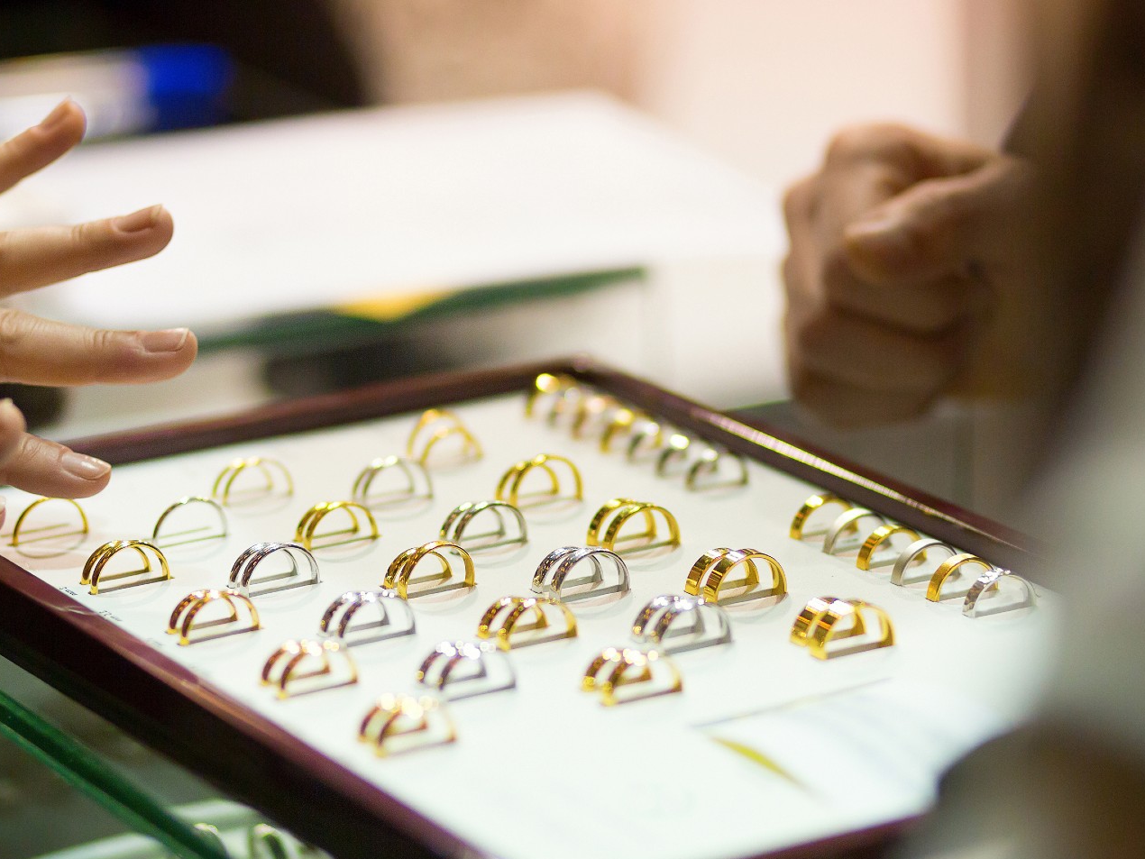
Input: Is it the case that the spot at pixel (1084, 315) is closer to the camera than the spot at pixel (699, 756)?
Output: Yes.
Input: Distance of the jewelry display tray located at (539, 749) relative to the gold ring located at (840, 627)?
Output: About 9 cm.
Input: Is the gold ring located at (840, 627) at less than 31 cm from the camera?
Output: No.
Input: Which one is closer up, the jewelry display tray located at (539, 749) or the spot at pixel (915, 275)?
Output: The jewelry display tray located at (539, 749).
